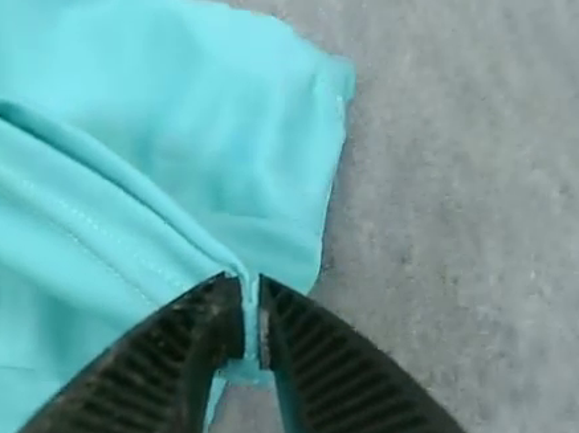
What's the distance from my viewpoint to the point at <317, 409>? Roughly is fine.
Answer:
About 0.09 m
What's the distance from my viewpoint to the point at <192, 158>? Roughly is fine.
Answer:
About 0.22 m
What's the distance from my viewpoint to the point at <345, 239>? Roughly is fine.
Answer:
About 0.26 m
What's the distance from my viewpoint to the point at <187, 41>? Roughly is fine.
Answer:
About 0.23 m
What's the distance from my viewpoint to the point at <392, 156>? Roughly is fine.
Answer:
About 0.27 m
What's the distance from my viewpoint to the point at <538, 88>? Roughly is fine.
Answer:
About 0.30 m
